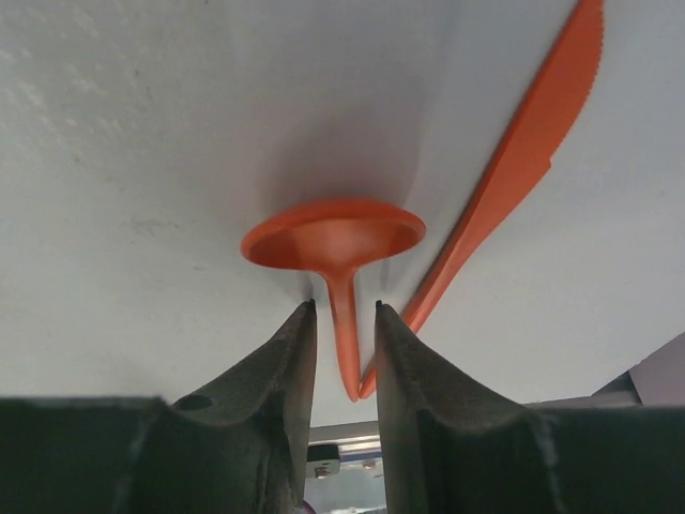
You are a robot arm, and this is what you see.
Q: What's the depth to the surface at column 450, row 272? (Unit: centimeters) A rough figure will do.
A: Somewhere near 14 centimeters.
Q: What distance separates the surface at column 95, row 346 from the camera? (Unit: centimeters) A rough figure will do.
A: Roughly 16 centimeters.
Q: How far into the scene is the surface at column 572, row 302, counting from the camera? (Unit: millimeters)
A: Roughly 175 millimeters from the viewpoint.
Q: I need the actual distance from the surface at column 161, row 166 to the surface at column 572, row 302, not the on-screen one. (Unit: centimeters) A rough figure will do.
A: They're about 15 centimeters apart.
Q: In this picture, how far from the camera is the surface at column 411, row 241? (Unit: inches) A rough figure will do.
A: It's roughly 4 inches from the lens.
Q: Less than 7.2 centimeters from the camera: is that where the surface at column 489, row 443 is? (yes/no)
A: Yes
